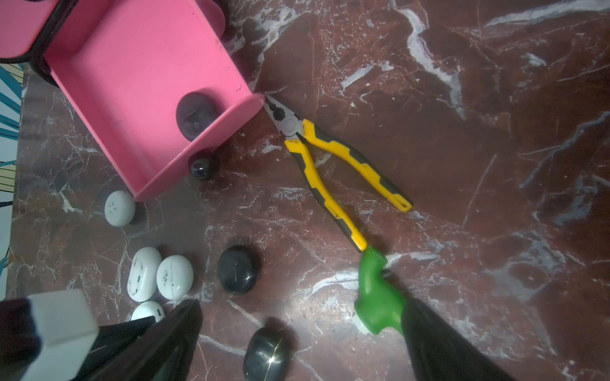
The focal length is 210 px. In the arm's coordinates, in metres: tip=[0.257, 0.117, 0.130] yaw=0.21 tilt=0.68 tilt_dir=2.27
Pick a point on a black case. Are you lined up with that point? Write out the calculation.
Black case: at (48, 37)
Where the gripper would land if lowered vertically: (345, 259)
Offset right in the picture ≈ -0.252 m
Offset up in the picture ≈ 0.194 m
Picture right, in the arm's axes = (cos(yaw), sin(yaw)) = (cos(0.21), sin(0.21)) = (0.978, 0.208)
Picture up, in the arm's axes = (-sin(yaw), cos(yaw)) = (-0.208, 0.978)
Move = offset right × picture right + offset up × picture up = -0.252 × (0.978, 0.208) + 0.194 × (-0.208, 0.978) = (-0.287, 0.137) m
Target = tip + move = (0.257, 0.117) + (-0.287, 0.137) = (-0.030, 0.254) m
Length of the move = √((-0.287)² + 0.137²) = 0.318 m
Lined up (within 0.02 m)? 0.318 ≥ 0.02, so no
